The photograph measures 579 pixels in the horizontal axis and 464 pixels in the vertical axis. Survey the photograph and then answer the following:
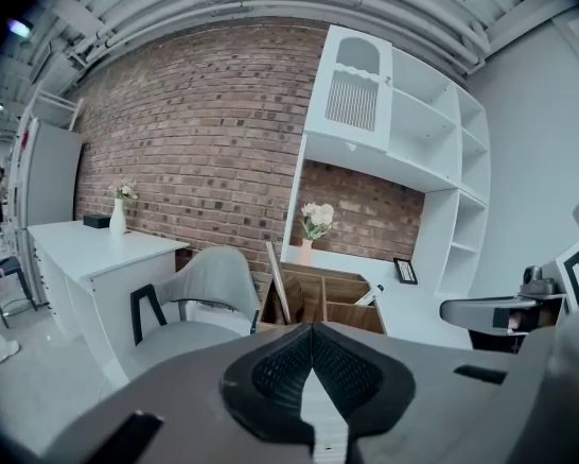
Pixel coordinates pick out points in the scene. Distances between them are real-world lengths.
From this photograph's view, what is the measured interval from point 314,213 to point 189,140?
2.875ft

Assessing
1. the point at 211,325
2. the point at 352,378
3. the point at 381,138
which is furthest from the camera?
the point at 211,325

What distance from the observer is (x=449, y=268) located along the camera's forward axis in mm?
672

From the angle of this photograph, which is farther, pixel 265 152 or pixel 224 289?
pixel 265 152

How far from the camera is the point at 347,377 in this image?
2.32 inches

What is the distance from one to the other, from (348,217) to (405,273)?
16.99 inches

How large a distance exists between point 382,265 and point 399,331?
20.49 inches

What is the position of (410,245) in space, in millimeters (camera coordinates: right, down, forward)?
(736, 74, 813)

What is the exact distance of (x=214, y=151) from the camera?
2.723 ft

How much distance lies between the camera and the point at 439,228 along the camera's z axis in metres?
0.576

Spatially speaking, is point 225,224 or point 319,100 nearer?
point 319,100

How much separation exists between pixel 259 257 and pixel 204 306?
48.5cm

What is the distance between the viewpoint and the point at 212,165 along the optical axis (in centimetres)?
83.8

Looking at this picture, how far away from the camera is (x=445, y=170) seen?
54.6 centimetres

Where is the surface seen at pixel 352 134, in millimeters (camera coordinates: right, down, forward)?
(205, -335, 476)

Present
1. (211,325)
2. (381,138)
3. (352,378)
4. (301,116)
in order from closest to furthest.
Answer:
(352,378) < (381,138) < (211,325) < (301,116)

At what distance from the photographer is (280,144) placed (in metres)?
0.807

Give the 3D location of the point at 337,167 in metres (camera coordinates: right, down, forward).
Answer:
(0.250, -0.349, 0.803)

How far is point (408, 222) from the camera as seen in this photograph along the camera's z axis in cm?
80.2

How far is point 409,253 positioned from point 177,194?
1443 millimetres

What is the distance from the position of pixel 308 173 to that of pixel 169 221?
0.865 m

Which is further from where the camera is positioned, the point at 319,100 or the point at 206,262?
the point at 206,262

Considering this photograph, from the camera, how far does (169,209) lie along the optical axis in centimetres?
87.4
